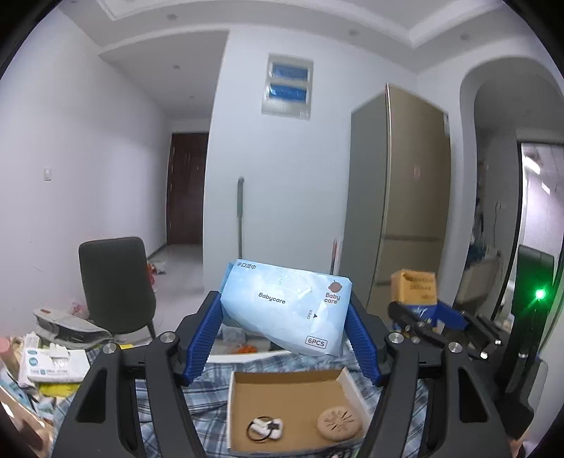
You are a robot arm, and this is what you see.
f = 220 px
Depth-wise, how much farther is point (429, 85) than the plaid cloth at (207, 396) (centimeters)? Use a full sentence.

The front-to-back separation from the plaid cloth at (207, 396) back to point (429, 85) is 90.8 centimeters.

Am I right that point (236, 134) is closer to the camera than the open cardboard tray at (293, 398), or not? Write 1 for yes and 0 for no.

0

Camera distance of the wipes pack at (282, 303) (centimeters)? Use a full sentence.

The wipes pack at (282, 303) has a depth from the camera of 10.7 centimeters.

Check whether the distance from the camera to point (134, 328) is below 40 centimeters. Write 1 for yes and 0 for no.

0

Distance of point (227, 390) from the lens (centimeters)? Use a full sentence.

From the lens, point (227, 390) is about 34.7 centimeters away.

